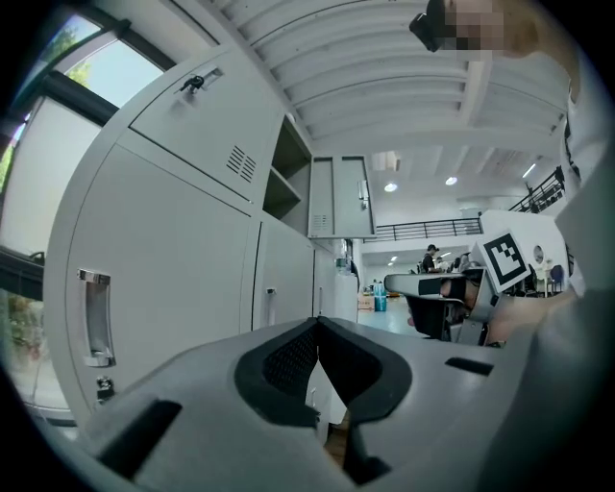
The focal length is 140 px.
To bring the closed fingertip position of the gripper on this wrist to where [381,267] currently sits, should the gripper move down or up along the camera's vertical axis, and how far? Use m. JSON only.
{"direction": "down", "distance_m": 0.922}

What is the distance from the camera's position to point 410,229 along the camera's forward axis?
560.8cm

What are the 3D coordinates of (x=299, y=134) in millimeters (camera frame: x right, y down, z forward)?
(-47, -470, 518)

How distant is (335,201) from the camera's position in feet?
1.870

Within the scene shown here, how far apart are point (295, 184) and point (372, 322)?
10.281 feet

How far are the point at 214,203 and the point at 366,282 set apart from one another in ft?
22.582

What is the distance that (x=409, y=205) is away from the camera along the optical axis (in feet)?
18.233

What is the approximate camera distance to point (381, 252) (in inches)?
231.92

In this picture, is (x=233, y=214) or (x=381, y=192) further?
(x=381, y=192)

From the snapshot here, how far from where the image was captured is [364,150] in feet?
4.630

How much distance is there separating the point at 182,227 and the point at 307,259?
0.389m

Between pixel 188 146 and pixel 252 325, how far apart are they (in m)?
0.344

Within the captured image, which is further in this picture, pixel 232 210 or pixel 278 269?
pixel 278 269

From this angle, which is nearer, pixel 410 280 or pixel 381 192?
pixel 410 280

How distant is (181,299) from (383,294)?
491.0 cm

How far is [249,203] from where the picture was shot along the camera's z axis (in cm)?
28.7

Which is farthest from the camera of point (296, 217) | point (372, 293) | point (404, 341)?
point (372, 293)

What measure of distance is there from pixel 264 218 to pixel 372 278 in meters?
6.786

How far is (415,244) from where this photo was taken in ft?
17.800

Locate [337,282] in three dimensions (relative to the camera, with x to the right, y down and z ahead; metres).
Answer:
(0.158, 0.208, 0.821)

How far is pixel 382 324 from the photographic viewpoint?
251.2cm

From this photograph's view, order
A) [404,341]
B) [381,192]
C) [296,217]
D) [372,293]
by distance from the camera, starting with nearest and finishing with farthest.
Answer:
[404,341] → [296,217] → [372,293] → [381,192]

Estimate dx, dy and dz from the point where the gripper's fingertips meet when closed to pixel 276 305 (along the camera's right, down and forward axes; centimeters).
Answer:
(-9.2, 9.1, 22.7)

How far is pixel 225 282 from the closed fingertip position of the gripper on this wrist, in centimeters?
19.2

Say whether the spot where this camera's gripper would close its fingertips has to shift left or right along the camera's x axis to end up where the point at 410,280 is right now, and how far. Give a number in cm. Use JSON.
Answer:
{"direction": "right", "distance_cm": 12.2}

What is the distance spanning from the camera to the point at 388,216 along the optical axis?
19.317 ft

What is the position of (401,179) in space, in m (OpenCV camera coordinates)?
(3.410, -2.532, 4.669)
